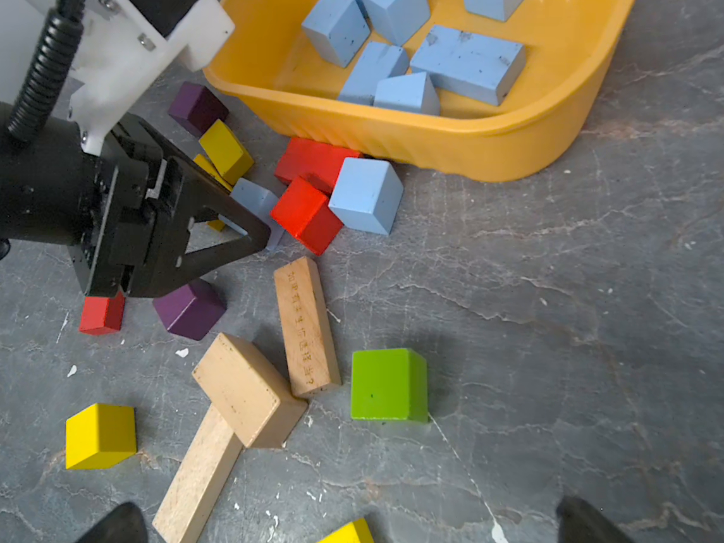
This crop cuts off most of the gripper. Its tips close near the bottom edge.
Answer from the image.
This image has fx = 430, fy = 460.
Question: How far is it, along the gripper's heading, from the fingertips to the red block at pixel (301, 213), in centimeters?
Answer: 17.6 cm

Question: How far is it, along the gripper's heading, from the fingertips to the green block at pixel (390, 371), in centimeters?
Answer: 9.5 cm

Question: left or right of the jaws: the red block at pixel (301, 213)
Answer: left

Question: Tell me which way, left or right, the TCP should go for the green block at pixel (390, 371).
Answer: right

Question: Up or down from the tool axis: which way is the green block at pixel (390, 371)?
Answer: down

